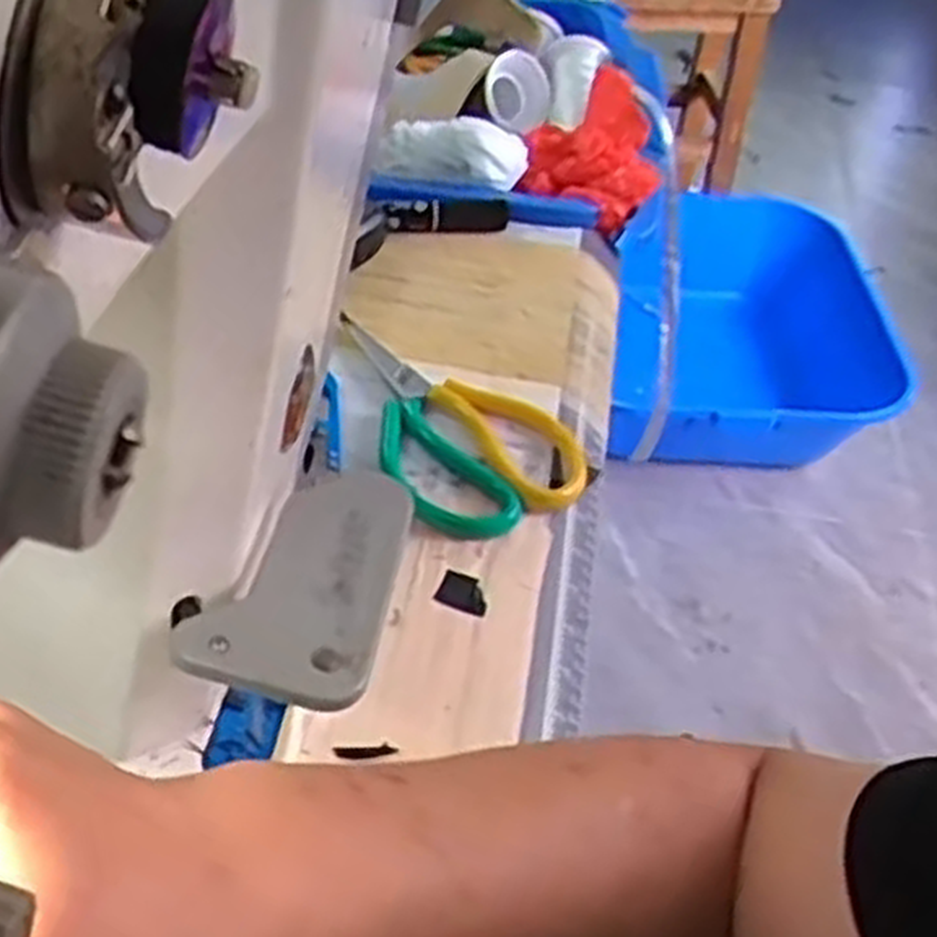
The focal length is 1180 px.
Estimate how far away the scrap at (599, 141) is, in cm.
88.4
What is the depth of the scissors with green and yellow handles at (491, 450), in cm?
65.7
